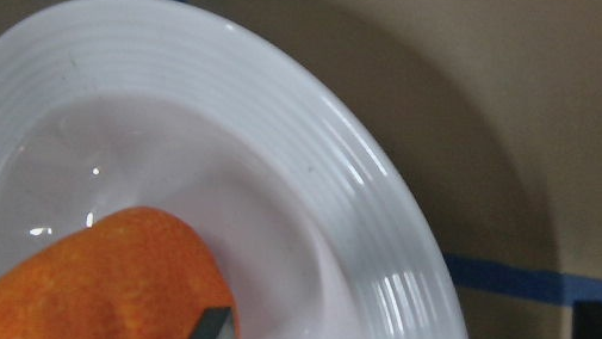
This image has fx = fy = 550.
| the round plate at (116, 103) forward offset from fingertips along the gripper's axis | 2.7 cm |
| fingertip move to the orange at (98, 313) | left: 8.9 cm, up: 0.1 cm and forward: 0.2 cm |
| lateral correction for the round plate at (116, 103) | left: 9.2 cm |
